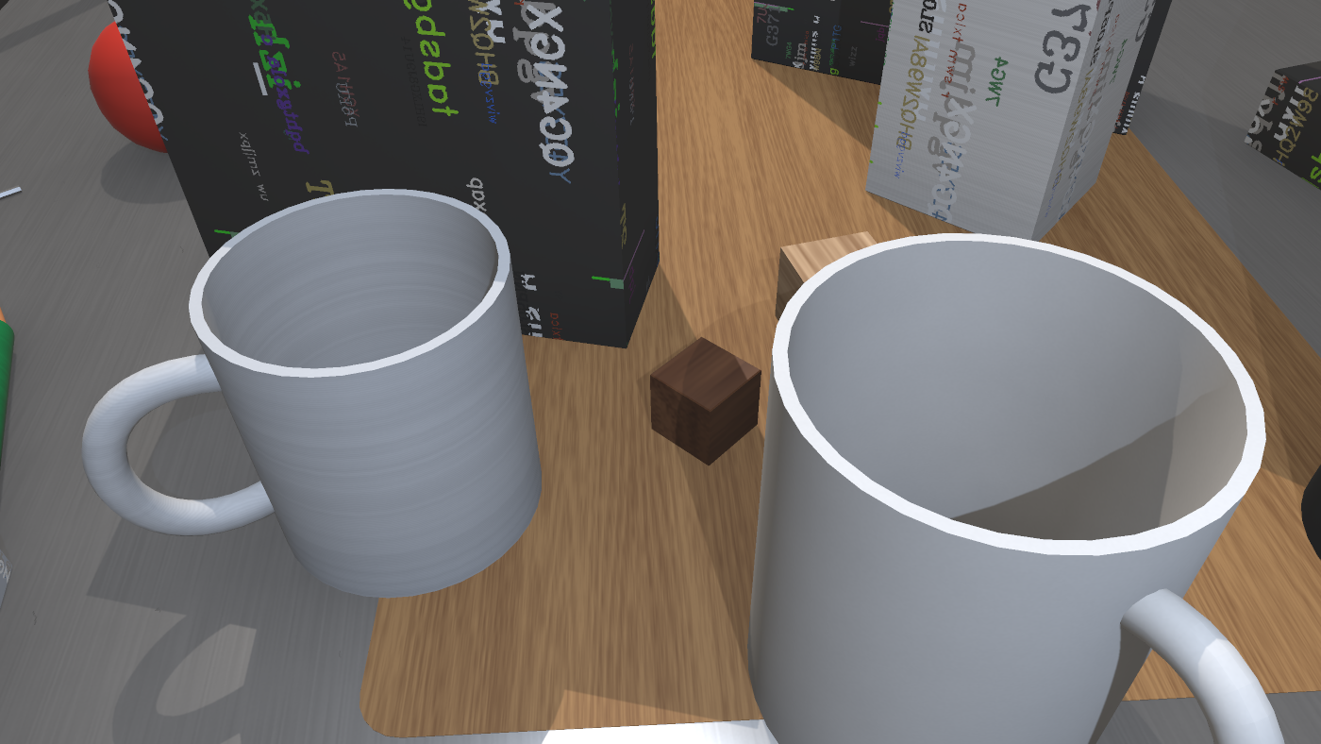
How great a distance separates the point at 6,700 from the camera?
0.254 m

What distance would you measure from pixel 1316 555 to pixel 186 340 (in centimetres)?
38.2

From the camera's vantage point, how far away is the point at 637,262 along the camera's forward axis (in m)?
0.351

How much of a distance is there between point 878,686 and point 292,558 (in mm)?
179

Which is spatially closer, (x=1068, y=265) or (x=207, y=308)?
(x=1068, y=265)

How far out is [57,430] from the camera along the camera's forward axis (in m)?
0.328

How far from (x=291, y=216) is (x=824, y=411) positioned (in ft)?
0.510

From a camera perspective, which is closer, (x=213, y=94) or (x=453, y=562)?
(x=453, y=562)

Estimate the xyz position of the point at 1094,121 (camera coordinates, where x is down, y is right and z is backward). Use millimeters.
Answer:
(-99, 172, -385)

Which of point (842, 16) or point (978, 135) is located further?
point (842, 16)

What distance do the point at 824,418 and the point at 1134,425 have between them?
0.070 meters

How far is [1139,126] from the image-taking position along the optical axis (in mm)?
471

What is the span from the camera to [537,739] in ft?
0.800

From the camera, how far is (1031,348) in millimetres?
232

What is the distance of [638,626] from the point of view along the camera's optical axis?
268mm

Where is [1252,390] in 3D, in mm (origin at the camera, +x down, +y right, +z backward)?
(3, 111, -181)

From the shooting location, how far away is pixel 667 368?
12.15 inches
